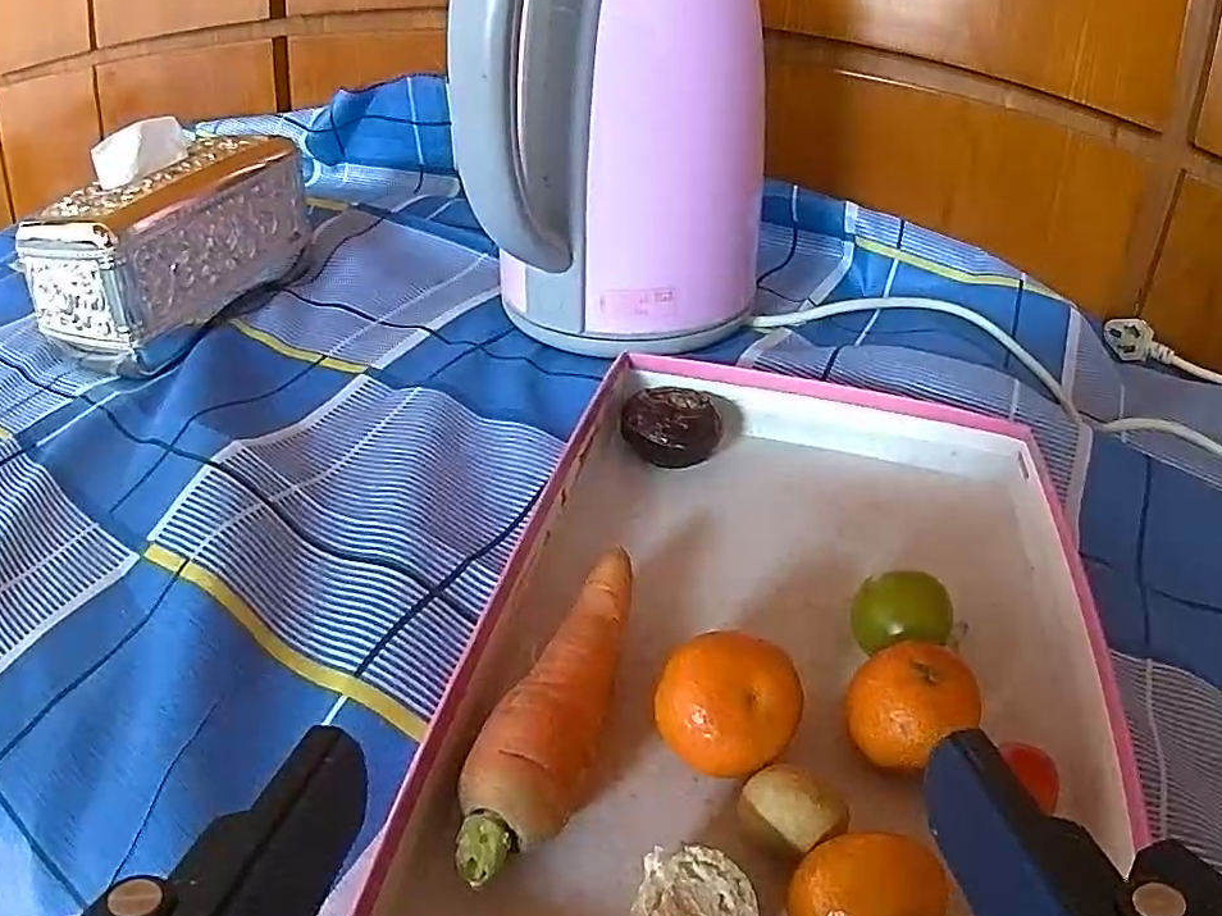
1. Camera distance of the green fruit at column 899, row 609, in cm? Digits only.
23.0
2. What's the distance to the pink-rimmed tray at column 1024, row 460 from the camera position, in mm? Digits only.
311
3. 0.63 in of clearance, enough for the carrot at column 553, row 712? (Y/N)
N
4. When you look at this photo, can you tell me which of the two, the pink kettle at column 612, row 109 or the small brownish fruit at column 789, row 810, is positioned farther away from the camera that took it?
pink kettle
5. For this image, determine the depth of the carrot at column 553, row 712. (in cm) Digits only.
19.7
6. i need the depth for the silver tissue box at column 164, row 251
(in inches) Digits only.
14.3
